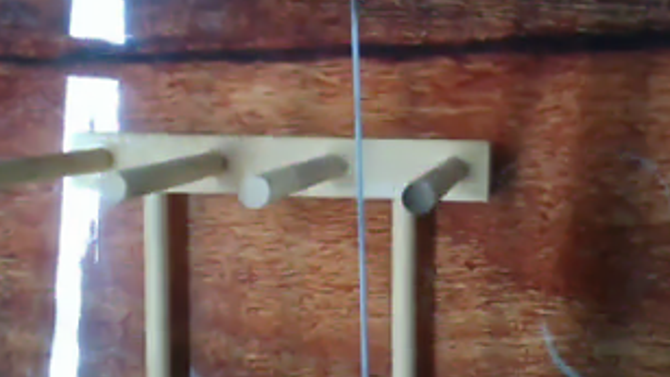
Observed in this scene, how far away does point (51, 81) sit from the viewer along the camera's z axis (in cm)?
38.8

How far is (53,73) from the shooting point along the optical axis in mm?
388

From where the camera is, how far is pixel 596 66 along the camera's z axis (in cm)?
34.2

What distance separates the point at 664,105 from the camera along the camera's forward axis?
13.31 inches

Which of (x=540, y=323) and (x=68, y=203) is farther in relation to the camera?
(x=68, y=203)

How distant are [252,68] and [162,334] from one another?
0.107 metres

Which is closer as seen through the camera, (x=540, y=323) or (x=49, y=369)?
(x=540, y=323)

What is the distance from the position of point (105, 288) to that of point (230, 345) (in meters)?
0.054

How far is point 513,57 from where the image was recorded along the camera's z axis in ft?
1.143

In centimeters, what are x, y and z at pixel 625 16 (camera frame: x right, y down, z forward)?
(10.1, -6.0, 33.9)

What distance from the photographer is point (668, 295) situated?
34.2 cm

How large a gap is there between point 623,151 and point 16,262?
0.238 m

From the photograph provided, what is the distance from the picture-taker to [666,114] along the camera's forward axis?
13.31 inches

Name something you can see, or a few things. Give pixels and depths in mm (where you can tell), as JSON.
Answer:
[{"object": "wooden knife rack", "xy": [280, 297], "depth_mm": 375}, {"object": "knife blade", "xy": [361, 219]}]

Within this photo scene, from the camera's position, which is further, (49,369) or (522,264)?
(49,369)

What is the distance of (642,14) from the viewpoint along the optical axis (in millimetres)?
337

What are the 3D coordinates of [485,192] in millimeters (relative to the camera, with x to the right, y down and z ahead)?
(52, 2, 341)

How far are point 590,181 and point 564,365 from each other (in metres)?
0.067
